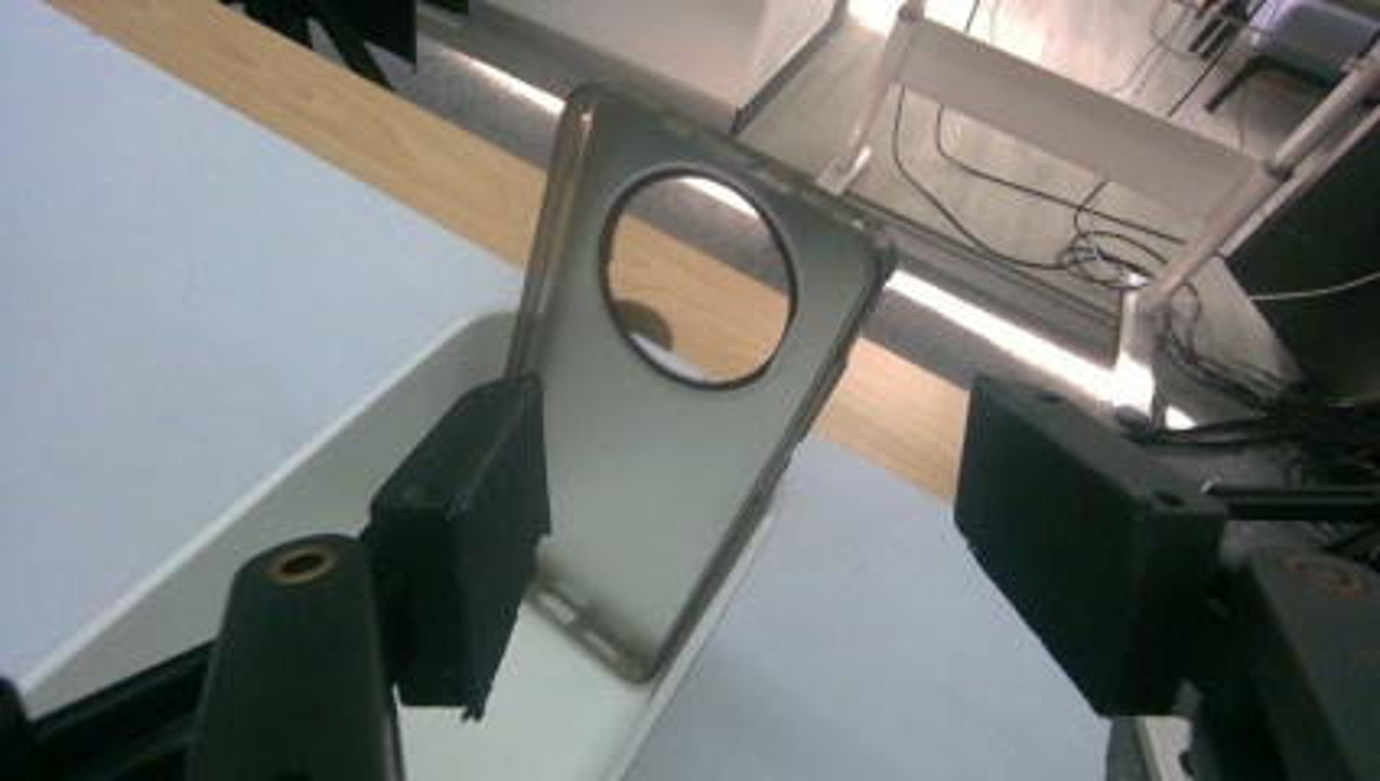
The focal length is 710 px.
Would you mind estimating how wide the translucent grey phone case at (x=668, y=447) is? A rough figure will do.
Just about 8 cm.
